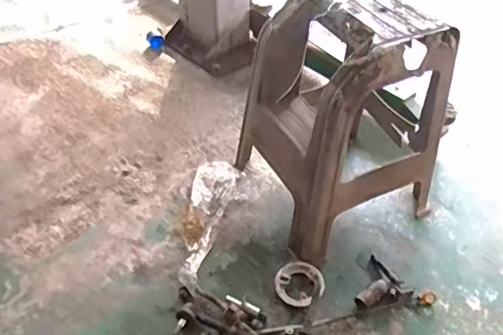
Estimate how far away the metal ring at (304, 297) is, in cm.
125.4
